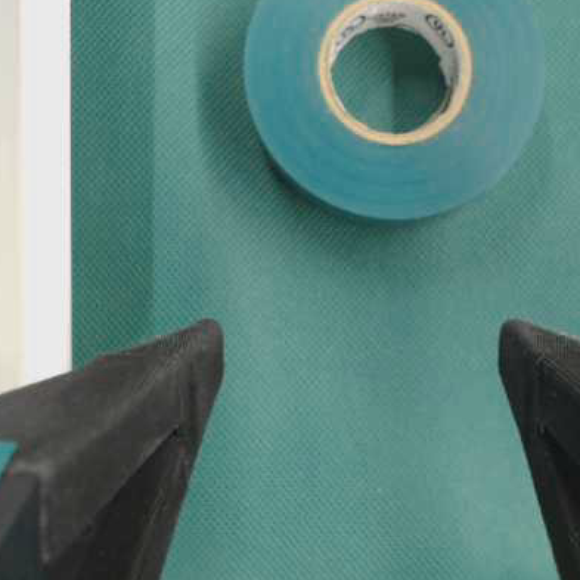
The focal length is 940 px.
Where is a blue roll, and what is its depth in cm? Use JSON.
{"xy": [459, 2], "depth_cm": 22.5}
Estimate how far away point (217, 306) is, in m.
0.237
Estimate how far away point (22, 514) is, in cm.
8.9
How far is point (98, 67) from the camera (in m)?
0.238
